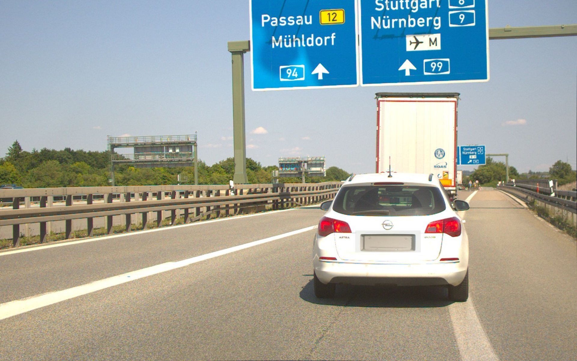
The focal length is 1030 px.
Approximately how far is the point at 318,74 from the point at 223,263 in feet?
88.6

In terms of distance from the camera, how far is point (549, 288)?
13.7 meters

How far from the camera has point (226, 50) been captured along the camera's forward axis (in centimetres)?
4359

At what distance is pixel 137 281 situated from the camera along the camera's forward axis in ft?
45.9

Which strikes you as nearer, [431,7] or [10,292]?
[10,292]

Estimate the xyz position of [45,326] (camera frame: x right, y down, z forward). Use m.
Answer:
(-2.30, 1.42, 9.84)

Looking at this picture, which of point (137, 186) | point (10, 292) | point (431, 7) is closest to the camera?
point (10, 292)

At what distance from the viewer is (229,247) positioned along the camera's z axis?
68.0ft

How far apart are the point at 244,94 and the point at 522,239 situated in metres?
22.8

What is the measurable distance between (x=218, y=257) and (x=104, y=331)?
8.68 metres

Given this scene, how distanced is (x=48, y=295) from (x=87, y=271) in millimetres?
3067

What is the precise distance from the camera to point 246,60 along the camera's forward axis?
1736 inches

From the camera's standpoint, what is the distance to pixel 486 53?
41958mm

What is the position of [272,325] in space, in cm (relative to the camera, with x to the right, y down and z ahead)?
(-14, 145, 1017)

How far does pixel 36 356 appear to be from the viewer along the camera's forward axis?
8.19 metres

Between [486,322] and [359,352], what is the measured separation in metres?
2.33

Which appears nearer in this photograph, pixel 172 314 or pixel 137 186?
pixel 172 314

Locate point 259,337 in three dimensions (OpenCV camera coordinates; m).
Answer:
(-0.25, 1.45, 9.38)

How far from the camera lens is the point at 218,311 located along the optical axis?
36.1ft

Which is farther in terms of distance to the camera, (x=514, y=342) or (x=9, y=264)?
(x=9, y=264)

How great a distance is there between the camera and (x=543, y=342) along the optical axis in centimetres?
923

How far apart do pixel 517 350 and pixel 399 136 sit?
77.6 feet

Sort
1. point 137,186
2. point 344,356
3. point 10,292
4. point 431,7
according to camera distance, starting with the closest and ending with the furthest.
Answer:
point 344,356, point 10,292, point 137,186, point 431,7
